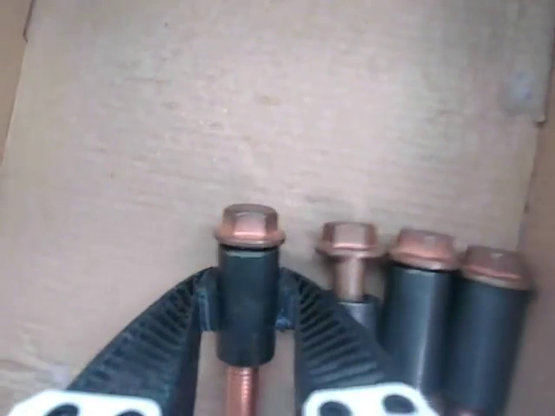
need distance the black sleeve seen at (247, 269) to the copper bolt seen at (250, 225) 13 mm
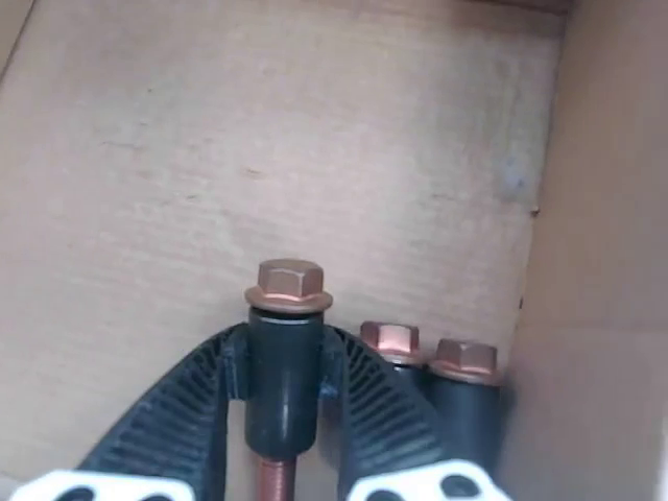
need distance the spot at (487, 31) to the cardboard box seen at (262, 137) 88 mm
